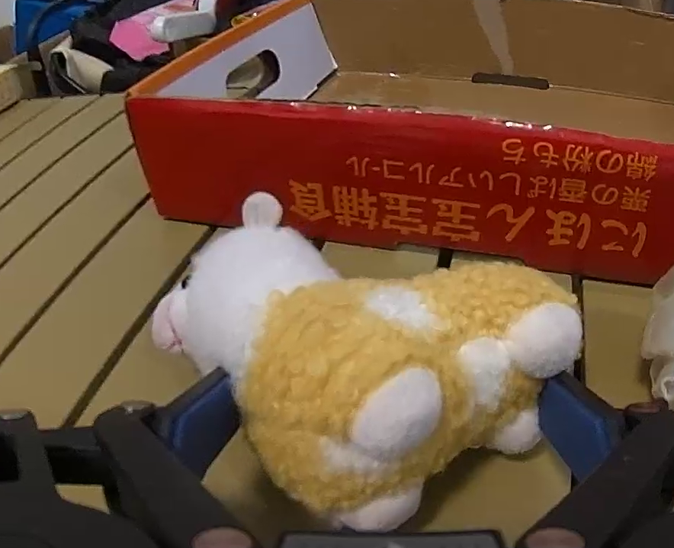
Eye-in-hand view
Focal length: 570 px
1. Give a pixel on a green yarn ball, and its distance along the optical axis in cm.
No green yarn ball visible
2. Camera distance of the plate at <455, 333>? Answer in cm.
Not in view
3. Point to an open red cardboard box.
<489, 197>
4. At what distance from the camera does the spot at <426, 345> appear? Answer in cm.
About 12.0 centimeters
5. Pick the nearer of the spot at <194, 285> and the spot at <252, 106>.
The spot at <194, 285>
